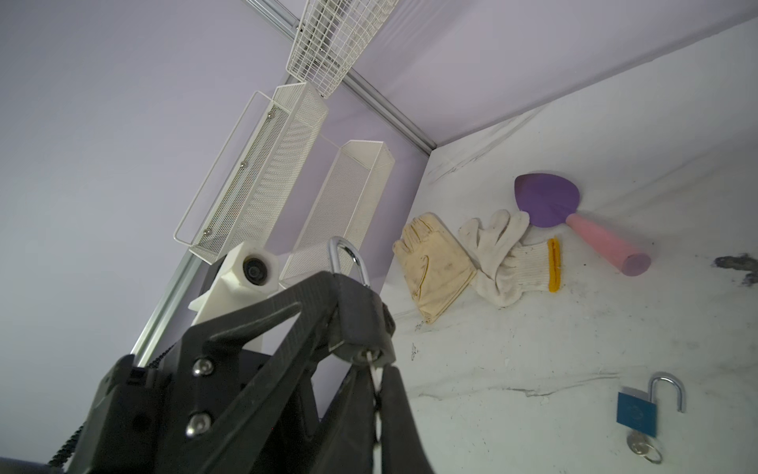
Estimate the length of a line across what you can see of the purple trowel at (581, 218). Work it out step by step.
Real size ≈ 20.2 cm
Edge pixels: (514, 182), (649, 256)
Apparent size = √((649 - 514)² + (256 - 182)²) = 154 px
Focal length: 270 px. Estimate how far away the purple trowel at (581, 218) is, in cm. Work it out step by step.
Depth = focal length × real size / apparent size = 270 × 20.2 / 154 = 35.4 cm
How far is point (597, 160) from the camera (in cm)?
35.9
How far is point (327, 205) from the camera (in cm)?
60.9
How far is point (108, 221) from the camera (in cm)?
45.3
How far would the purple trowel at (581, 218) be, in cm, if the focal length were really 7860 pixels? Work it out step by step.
Depth = focal length × real size / apparent size = 7860 × 20.2 / 154 = 1031.0 cm
